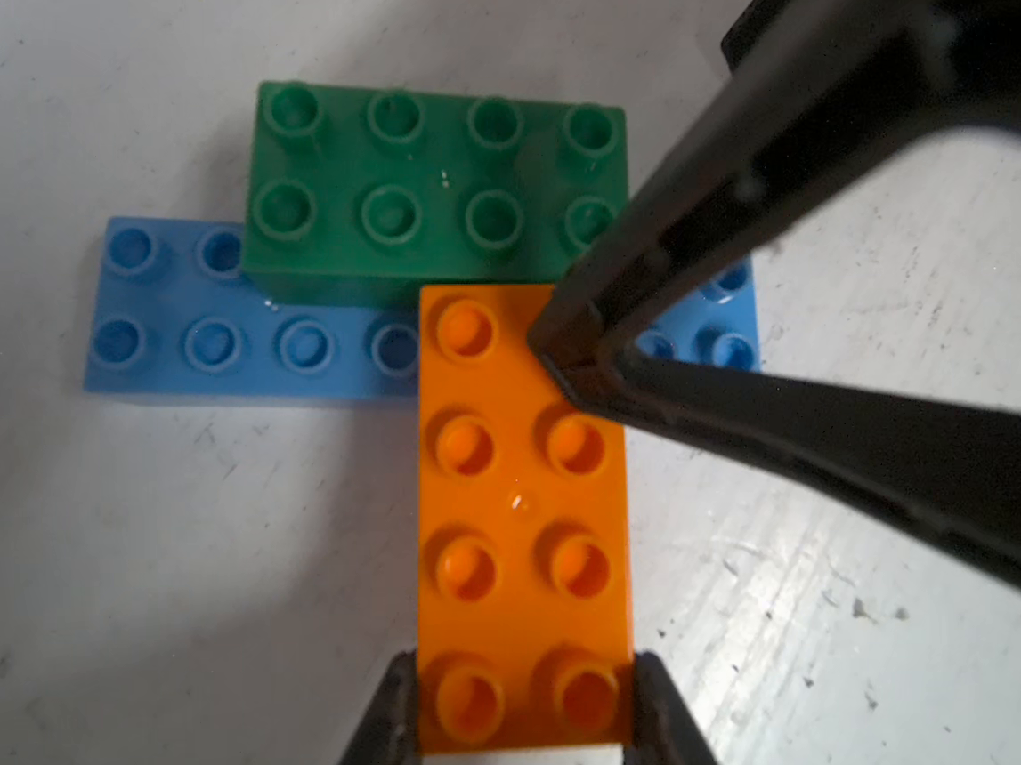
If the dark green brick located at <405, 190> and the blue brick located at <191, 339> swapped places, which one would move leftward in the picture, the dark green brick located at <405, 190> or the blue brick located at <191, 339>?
the dark green brick
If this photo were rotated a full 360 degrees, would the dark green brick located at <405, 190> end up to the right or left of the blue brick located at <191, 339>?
right
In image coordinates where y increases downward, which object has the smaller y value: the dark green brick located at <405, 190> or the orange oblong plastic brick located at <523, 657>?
the dark green brick
